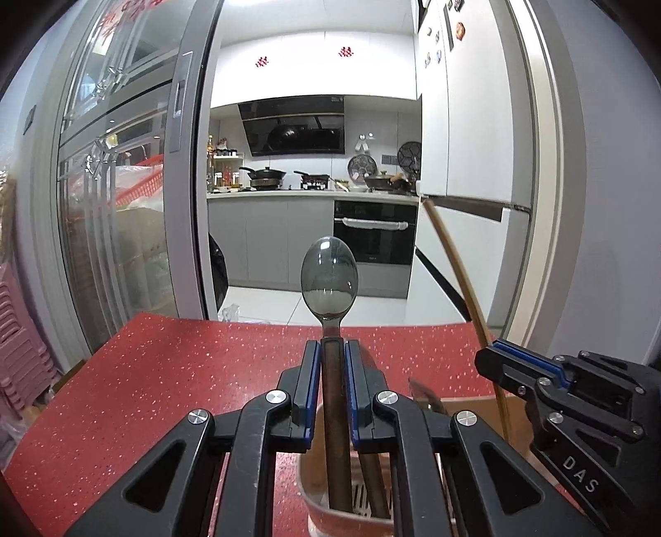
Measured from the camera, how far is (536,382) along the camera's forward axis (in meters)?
0.083

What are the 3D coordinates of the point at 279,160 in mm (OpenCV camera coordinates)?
(-488, -1110, 2097)

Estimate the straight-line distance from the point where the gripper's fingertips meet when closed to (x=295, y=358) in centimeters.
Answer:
26.2

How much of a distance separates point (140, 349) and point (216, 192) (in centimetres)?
196.7

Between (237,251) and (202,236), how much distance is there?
1.580 meters

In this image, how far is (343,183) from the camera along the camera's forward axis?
6.860ft

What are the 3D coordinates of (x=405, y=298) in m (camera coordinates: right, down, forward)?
(0.558, 0.123, 1.927)

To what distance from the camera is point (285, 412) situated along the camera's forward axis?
7.5 centimetres

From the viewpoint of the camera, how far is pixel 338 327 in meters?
0.131

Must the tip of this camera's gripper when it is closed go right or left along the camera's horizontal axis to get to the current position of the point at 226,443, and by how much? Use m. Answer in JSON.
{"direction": "left", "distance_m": 0.033}

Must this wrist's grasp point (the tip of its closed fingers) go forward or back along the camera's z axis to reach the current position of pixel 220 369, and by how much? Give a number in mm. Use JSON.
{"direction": "forward", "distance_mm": 201}

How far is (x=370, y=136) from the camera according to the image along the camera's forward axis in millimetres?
1963

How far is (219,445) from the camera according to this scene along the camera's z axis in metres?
0.062

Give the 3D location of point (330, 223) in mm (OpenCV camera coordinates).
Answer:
(-24, -419, 1784)

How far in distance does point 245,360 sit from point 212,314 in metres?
0.204

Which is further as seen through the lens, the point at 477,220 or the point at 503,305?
the point at 477,220

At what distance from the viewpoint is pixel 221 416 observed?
0.071m

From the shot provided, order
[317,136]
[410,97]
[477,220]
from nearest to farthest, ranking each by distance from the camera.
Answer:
[477,220] → [410,97] → [317,136]

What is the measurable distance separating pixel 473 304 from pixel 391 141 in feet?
7.401

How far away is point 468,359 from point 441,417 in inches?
14.06

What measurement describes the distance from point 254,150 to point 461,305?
2.196 metres

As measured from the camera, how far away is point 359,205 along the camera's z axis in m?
1.722

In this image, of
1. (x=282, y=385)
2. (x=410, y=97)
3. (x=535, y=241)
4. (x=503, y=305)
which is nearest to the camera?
(x=282, y=385)

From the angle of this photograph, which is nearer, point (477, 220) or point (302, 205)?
point (477, 220)

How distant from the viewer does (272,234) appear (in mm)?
1860

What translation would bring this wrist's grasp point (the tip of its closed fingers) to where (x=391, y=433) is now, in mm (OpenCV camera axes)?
(18, 11, -64)

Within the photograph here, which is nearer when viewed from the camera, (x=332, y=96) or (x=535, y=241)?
(x=535, y=241)
